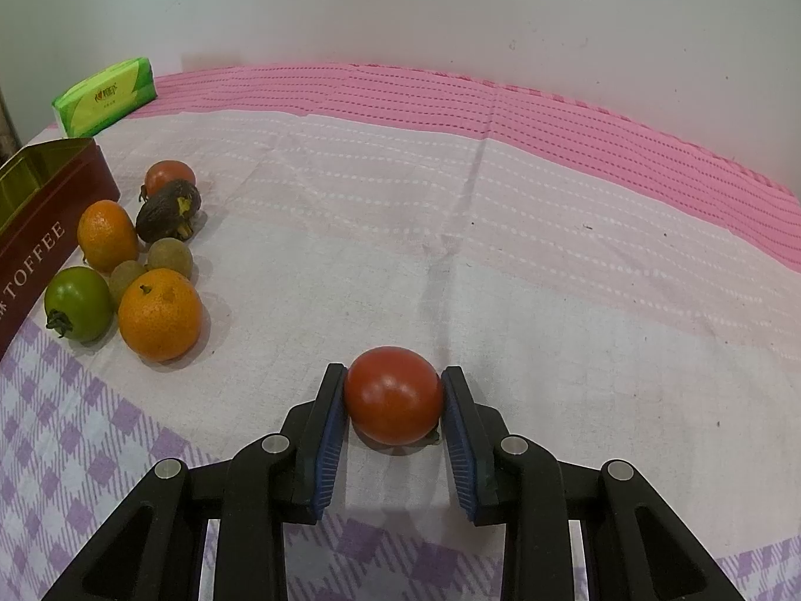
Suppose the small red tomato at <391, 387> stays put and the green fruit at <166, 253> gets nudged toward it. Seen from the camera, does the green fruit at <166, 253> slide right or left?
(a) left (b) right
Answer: (b)
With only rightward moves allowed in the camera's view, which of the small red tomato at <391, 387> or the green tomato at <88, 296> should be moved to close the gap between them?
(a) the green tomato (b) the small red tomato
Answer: (a)
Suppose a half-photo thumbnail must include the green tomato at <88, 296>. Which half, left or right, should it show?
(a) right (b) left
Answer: (b)
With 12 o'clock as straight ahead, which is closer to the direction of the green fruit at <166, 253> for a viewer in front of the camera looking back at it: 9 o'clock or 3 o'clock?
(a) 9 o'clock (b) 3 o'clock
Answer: (b)
